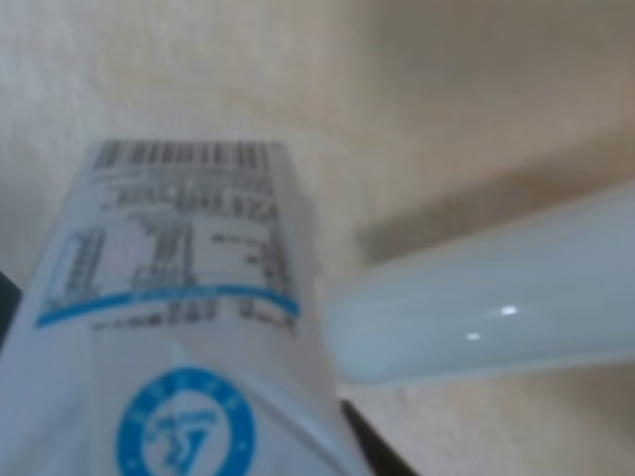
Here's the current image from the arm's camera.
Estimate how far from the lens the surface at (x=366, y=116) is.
I'd say 10 inches.
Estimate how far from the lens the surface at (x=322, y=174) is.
I'd say 11 inches.
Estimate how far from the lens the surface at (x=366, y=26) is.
I'd say 10 inches.
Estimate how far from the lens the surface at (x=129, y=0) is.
I'd say 14 inches.
